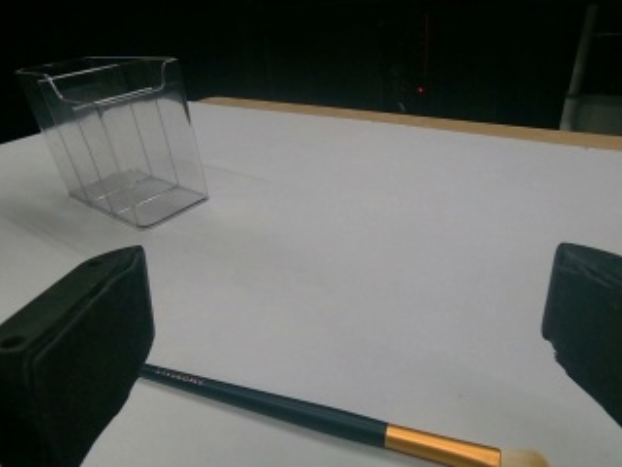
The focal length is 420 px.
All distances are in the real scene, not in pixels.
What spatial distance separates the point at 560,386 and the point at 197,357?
0.144 m

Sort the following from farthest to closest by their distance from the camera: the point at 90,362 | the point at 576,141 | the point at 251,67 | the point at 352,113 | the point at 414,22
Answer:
the point at 414,22, the point at 251,67, the point at 352,113, the point at 576,141, the point at 90,362

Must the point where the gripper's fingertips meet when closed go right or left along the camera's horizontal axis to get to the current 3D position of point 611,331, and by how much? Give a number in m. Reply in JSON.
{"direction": "right", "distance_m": 0.040}

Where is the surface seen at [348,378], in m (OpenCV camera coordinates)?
(0.015, 0.057, 0.166)

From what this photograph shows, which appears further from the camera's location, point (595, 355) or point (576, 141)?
point (576, 141)

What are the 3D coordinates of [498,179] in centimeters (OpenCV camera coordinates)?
(13.7, -3.9, 30.8)

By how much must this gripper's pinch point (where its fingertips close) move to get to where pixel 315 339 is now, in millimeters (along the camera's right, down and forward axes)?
(-6, 40, 74)

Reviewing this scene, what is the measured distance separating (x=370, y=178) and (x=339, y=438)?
223 mm

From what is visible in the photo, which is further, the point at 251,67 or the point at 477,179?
the point at 251,67

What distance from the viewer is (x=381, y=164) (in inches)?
13.91

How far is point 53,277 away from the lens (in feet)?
0.818

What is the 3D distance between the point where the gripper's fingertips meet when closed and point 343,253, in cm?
13.2

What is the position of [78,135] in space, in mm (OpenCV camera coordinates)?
(-158, -67, 285)

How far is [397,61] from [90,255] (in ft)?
6.318

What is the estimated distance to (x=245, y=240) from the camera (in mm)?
267

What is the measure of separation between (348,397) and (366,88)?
1.620m

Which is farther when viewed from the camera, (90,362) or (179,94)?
(179,94)

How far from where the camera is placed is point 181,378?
0.168m

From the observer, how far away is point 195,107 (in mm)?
592

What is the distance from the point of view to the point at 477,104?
1.743 meters

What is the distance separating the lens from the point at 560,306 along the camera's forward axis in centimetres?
7.8

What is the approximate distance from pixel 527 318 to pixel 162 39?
4.107ft

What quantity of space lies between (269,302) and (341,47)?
1.567m

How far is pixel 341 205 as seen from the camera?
295mm

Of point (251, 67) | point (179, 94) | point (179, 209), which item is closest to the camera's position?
point (179, 94)

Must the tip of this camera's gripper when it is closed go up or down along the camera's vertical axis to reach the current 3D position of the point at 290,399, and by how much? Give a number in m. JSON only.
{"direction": "down", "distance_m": 0.054}

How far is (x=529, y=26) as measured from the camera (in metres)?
1.433
